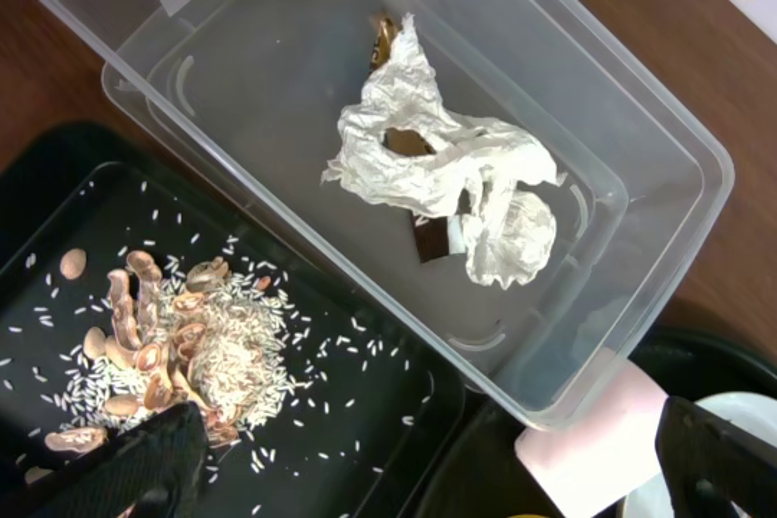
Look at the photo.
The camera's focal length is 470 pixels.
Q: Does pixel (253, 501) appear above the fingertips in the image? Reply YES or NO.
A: NO.
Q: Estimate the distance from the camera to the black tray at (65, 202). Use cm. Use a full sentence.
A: The camera's distance to the black tray at (65, 202) comes out to 27.2 cm.
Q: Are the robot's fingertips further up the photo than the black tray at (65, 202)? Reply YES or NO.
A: NO.
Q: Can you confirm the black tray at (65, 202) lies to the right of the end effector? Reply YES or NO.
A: NO.
